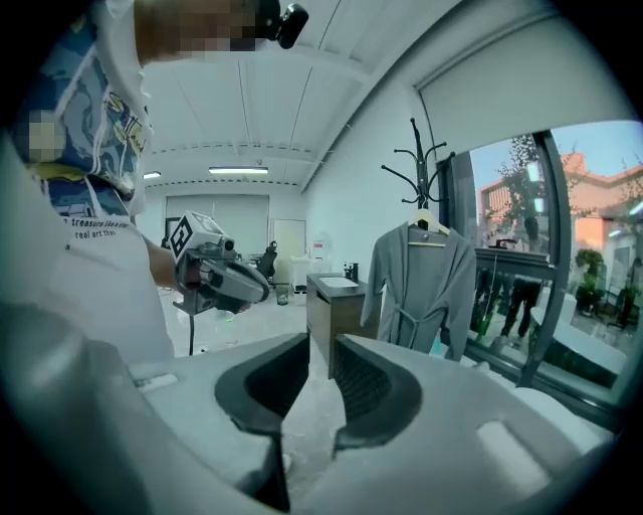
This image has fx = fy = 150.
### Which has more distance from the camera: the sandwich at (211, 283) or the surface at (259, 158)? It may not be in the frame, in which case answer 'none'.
none

### Find the black coat rack. Give the pixel, then the depth in feet. It may not be in the frame, in which case answer 'none'.
(419, 166), 2 feet

### Quick check: how far is the surface at (326, 195) from the surface at (237, 327) in feet? No need to be exact.
around 8 feet

